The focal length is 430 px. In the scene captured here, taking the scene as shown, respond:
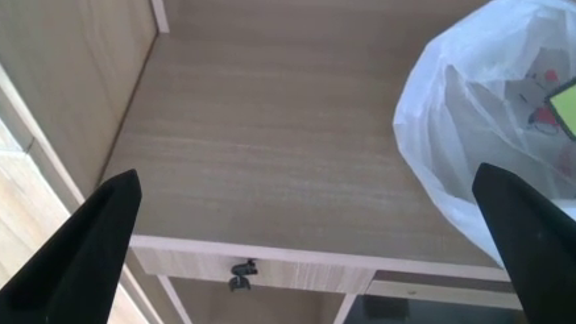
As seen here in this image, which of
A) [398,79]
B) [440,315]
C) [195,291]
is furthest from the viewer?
[440,315]

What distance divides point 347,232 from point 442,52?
0.249 metres

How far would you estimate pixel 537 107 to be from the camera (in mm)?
571

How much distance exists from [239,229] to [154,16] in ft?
1.144

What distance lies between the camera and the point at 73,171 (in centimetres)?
41.1

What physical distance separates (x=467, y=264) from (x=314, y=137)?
0.216m

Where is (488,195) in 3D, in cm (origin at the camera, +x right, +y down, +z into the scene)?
(5.6, 1.0, 12.4)

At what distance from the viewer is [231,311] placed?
3.144 feet

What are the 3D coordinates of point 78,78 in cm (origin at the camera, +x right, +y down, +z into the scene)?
(-20.2, -8.0, 41.1)

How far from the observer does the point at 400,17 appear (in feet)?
2.237

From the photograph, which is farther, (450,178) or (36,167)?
(450,178)

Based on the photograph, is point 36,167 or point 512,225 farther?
point 36,167

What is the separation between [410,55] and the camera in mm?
629

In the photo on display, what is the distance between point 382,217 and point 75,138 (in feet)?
1.054

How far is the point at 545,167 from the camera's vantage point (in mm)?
515

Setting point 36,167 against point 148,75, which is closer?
point 36,167

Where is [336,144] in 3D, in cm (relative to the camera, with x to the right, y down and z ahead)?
(5.7, -1.9, 51.7)

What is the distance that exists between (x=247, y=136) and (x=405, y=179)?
189 mm

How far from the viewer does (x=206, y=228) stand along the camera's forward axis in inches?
17.13

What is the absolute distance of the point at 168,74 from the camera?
57.3 cm

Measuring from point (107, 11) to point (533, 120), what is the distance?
519 mm

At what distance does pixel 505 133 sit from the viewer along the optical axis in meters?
0.543

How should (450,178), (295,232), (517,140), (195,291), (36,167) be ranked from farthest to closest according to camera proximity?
(195,291) → (517,140) → (450,178) → (295,232) → (36,167)
